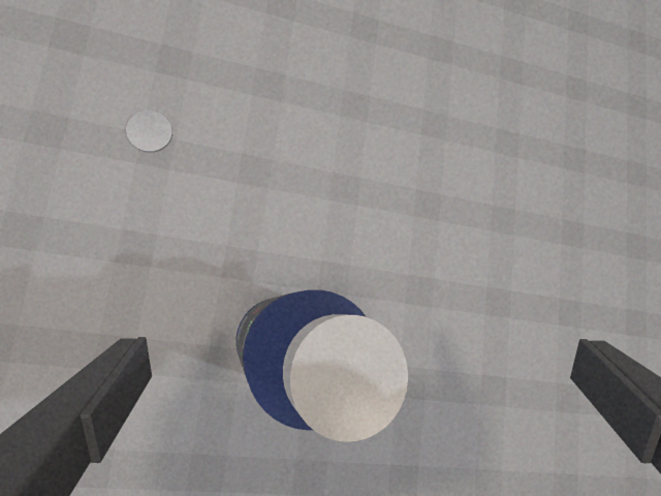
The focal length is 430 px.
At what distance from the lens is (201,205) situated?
24.2cm

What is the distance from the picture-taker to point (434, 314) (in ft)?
0.87

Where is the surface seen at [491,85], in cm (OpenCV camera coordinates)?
(11.1, -11.3, 30.1)

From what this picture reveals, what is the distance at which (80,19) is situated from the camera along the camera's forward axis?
24.0 centimetres

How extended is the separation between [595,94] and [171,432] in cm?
36.2

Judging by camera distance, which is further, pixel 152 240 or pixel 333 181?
pixel 333 181

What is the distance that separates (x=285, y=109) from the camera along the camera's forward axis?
262mm

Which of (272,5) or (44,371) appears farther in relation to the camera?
(272,5)

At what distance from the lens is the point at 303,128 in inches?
10.34

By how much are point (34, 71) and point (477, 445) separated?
32.7 centimetres

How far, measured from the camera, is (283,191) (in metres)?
0.25

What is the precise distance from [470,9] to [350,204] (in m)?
0.17

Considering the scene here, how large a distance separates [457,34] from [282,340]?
266 mm

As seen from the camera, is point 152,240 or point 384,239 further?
point 384,239

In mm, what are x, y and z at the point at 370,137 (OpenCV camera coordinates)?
(25, -69, 273)

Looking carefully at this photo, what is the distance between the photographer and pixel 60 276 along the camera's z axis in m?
0.22

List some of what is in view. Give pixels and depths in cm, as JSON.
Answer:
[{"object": "coin", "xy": [149, 130], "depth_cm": 23.9}, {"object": "bottle", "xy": [322, 365], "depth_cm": 10.5}]

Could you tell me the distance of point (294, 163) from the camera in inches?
10.17
